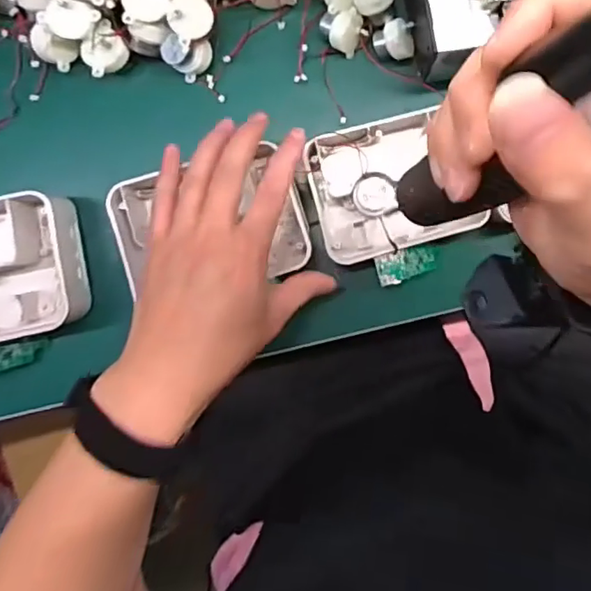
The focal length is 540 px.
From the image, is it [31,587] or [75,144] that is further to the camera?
[75,144]

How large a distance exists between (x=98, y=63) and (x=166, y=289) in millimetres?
200

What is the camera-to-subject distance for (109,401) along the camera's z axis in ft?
1.13

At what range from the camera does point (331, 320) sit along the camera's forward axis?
44.7 cm

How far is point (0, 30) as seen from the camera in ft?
1.46

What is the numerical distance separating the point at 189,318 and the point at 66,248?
16.4cm

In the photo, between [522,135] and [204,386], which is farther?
[204,386]

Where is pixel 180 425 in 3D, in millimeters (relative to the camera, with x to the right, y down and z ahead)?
(-57, 66, 337)

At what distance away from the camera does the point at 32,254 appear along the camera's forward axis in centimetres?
44.4

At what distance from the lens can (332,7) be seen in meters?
0.39

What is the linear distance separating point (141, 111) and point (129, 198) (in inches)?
3.29

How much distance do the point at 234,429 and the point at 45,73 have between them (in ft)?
1.02

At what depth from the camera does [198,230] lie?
34.2cm

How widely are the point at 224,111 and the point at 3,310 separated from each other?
0.22 metres

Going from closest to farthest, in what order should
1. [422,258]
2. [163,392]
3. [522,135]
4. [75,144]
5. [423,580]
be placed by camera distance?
[522,135]
[163,392]
[423,580]
[422,258]
[75,144]

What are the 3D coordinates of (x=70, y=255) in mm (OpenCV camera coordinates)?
(-160, -37, 443)

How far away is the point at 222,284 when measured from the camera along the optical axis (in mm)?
328

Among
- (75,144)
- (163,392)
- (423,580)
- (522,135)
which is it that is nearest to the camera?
(522,135)

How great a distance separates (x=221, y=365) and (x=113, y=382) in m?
0.06

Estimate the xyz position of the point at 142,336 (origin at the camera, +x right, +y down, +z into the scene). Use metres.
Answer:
(-0.082, 0.018, 0.346)

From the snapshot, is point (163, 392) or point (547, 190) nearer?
point (547, 190)

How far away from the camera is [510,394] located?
0.55 meters

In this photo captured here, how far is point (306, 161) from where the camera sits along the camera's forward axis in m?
0.40
